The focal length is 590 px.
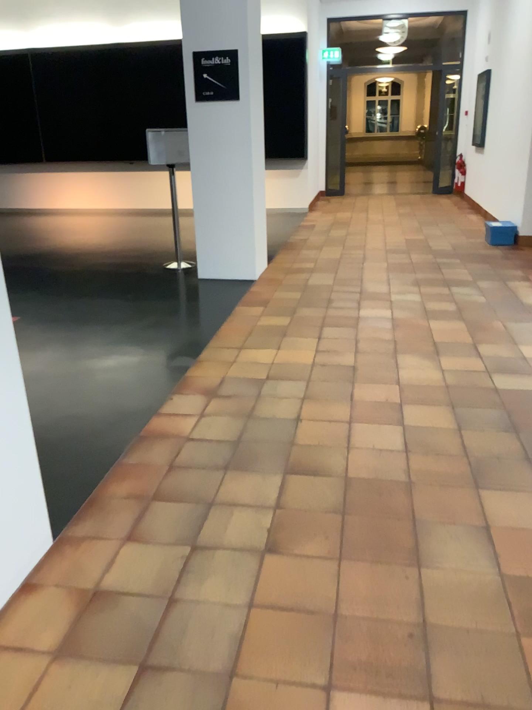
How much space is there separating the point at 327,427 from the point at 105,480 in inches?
41.2

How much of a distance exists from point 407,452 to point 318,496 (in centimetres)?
53

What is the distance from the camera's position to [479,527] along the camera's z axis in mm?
2100

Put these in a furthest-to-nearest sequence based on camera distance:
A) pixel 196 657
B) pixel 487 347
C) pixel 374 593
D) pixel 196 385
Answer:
pixel 487 347 → pixel 196 385 → pixel 374 593 → pixel 196 657

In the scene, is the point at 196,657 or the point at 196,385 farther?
the point at 196,385

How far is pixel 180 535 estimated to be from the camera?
2096mm

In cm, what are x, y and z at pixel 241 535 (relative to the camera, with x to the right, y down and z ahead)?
(-8, 66, 209)

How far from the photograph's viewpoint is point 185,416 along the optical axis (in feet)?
9.79

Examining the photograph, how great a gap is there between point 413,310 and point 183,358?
6.16 feet

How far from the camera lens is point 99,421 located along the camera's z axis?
2943 mm

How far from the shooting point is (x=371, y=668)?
1555mm

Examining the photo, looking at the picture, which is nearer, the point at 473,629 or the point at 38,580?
the point at 473,629

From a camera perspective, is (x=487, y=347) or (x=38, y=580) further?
(x=487, y=347)

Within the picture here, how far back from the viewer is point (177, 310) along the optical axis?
4762mm

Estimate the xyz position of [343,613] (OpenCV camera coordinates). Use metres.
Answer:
(0.23, 0.78, 1.73)

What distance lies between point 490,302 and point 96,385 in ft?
10.3

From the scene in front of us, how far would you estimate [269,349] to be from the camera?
152 inches

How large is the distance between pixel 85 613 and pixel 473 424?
6.29 ft

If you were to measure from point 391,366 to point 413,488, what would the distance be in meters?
1.29

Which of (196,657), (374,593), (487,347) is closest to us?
(196,657)

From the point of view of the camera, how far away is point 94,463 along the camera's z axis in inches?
101

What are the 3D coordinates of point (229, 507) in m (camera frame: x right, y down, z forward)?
(-0.13, 0.61, 2.25)

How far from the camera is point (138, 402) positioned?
10.3ft
